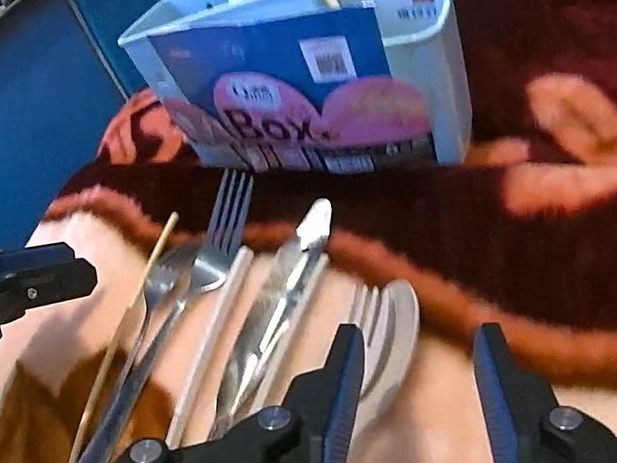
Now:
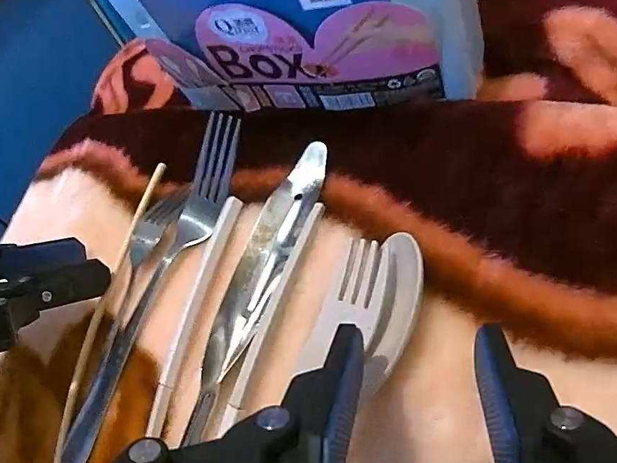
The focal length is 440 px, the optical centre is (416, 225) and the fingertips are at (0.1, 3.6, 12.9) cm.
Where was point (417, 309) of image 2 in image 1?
[415, 348]
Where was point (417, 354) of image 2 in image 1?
[414, 389]
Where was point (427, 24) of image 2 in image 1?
[422, 97]
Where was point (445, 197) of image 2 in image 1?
[437, 250]
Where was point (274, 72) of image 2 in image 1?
[284, 136]
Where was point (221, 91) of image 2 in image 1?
[231, 149]
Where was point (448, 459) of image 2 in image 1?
out of view
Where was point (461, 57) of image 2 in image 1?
[451, 126]
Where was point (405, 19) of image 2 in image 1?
[402, 92]
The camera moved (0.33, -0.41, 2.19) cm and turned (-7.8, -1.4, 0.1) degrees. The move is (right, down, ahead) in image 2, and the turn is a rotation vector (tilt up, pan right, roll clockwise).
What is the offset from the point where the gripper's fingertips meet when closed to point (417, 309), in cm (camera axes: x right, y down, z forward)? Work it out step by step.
Same point in image 1: (415, 348)
Lens distortion: too large to triangulate
Estimated depth ≈ 14.1 cm
Right of the camera = (x − centre x) × depth / focal length = (417 − 416) × 14.1 / 440 = 0.0 cm
Down from the camera = (y − centre y) × depth / focal length = (309 − 225) × 14.1 / 440 = 2.7 cm
Offset = (right, down, depth) − fingertips = (0.0, 2.7, 14.1) − (0.1, 3.6, 12.9) = (-0.1, -0.9, 1.2) cm
Would closing now pinch that exact spot? maybe
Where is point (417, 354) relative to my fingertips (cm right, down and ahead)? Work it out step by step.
Same point in image 1: (414, 389)
Lens distortion: too large to triangulate
Estimated depth ≈ 14.0 cm
Right of the camera = (x − centre x) × depth / focal length = (417 − 416) × 14.0 / 440 = 0.0 cm
Down from the camera = (y − centre y) × depth / focal length = (354 − 225) × 14.0 / 440 = 4.1 cm
Offset = (right, down, depth) − fingertips = (0.0, 4.1, 14.0) − (0.1, 3.6, 12.9) = (-0.1, 0.5, 1.1) cm
Would closing now pinch that exact spot? maybe
